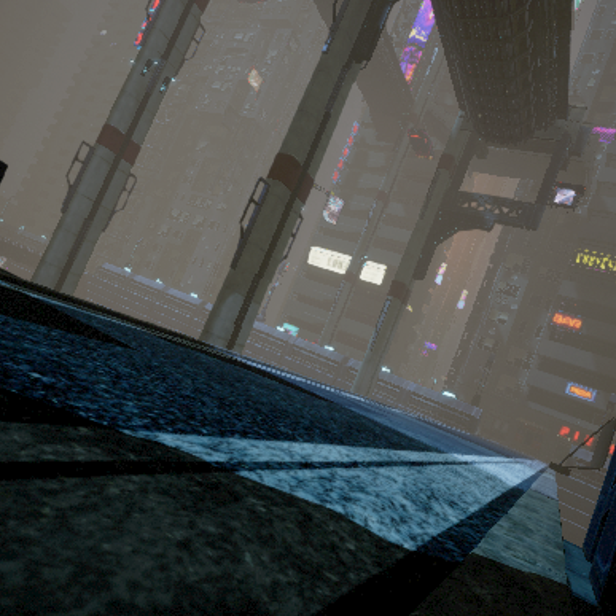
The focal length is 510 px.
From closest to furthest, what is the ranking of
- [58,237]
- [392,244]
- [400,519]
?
1. [400,519]
2. [58,237]
3. [392,244]

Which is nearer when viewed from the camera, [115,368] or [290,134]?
[115,368]

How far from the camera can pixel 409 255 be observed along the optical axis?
3259 centimetres

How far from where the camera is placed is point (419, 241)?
3268 cm

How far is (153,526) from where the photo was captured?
884mm

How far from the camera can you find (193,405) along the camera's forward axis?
7.16 ft

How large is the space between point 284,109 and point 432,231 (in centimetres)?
5161

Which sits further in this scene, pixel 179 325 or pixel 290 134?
pixel 179 325

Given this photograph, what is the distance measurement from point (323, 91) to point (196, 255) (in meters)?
58.6

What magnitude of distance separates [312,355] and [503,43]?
31706 millimetres

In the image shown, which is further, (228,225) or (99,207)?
(228,225)

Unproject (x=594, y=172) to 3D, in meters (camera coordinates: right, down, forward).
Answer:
(29.61, -14.11, 53.85)

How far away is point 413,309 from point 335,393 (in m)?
60.9

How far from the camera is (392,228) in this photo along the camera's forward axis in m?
60.4

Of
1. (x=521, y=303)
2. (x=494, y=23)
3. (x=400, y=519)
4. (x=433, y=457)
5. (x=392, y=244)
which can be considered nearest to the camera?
(x=400, y=519)

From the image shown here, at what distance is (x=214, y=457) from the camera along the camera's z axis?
4.89ft

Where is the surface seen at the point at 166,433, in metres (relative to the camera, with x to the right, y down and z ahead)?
(-0.43, 0.38, 1.53)

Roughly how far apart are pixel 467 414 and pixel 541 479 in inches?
1451

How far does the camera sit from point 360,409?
7.23 meters

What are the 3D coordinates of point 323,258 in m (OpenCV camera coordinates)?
(1.84, -6.12, 62.45)

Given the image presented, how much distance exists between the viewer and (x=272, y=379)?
5.92 meters

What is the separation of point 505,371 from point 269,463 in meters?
54.7

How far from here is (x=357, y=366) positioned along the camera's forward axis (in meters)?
46.2
